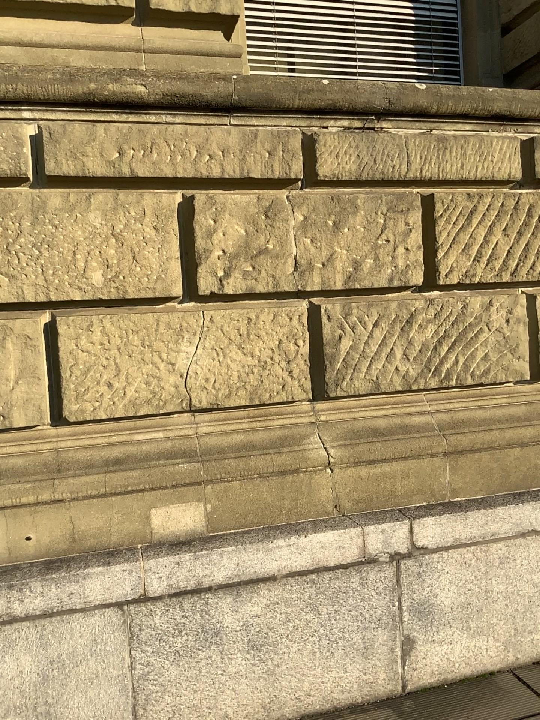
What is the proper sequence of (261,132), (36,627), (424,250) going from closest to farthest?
(36,627) < (261,132) < (424,250)

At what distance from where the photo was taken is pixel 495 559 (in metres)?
2.76

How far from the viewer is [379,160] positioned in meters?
2.82

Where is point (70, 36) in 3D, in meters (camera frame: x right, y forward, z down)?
(-0.86, 2.59, -1.37)

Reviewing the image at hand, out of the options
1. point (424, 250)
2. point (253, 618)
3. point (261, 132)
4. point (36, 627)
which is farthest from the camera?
point (424, 250)

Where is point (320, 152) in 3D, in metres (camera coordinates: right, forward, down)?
(0.24, 2.74, -0.92)

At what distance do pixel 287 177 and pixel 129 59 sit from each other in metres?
0.84

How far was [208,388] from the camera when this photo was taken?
2656 millimetres

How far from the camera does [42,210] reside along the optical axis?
2.43m

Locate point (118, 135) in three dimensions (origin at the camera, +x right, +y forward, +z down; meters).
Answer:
(-0.63, 2.50, -0.91)

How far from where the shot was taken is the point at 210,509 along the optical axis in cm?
256

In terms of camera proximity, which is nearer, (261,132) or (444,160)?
(261,132)

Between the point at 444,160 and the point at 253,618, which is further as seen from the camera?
the point at 444,160

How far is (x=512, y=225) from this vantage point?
3.00m

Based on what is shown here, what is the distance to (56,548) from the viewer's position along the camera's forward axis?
2396mm

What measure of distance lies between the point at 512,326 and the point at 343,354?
2.97 ft

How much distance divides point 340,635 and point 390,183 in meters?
2.07

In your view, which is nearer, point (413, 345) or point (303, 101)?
point (303, 101)

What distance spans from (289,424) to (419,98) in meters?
1.66

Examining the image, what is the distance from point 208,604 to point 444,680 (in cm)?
119

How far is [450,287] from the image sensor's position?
2932mm

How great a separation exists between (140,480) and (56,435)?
0.41m

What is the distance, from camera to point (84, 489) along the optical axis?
2434 mm
